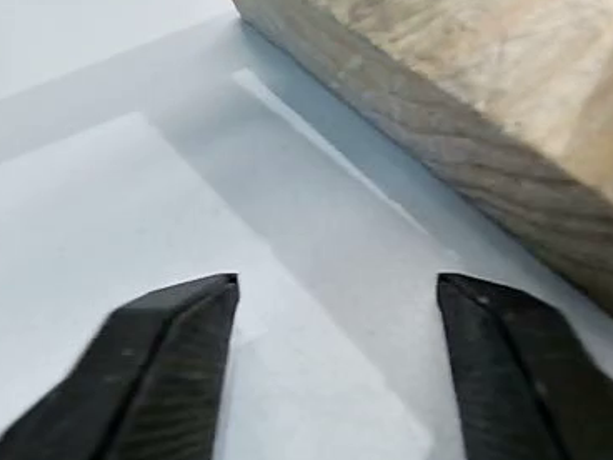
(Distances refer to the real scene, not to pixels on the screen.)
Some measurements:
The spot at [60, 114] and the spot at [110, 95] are 0.016 m apart.
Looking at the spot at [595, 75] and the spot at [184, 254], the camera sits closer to the spot at [595, 75].
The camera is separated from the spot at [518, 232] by 0.102 m.
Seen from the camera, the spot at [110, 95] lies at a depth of 0.163 m.
